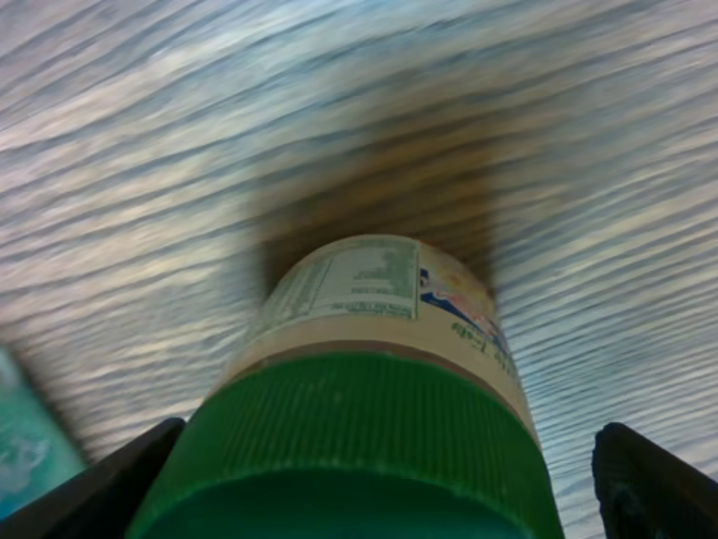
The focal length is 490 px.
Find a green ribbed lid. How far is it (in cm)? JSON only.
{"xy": [349, 443], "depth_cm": 6.6}
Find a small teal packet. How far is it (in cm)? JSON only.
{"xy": [8, 457], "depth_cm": 13.7}
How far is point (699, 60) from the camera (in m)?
0.115
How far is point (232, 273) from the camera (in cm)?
13.7
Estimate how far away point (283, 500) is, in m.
0.064
